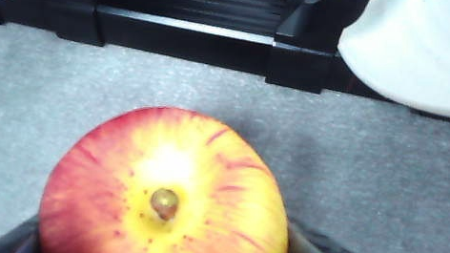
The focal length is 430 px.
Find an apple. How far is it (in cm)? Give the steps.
Pixel: (163, 221)
Edge pixels: (40, 234), (286, 225)
Span in pixels = √((286 - 40)² + (234 - 225)²) = 246 px
Real span ≈ 6.2 cm
Distance from the camera = focal length × real span / span in pixels = 430 × 6.2 / 246 = 10.8 cm
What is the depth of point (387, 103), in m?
0.175
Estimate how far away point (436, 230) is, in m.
0.155
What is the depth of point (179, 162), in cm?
10.9
